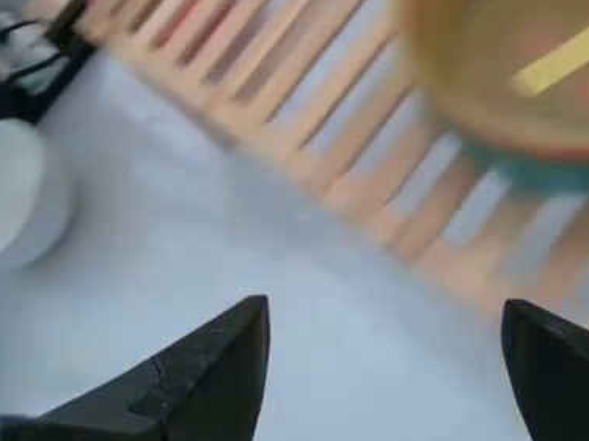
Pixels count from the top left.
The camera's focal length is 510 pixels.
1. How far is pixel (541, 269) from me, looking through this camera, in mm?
Approx. 192mm.
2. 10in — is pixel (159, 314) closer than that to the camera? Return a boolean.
False
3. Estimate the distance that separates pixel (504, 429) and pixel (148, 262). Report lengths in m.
Approx. 0.365m.
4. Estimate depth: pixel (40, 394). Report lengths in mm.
Approx. 526mm.
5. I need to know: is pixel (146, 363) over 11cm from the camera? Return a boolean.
False
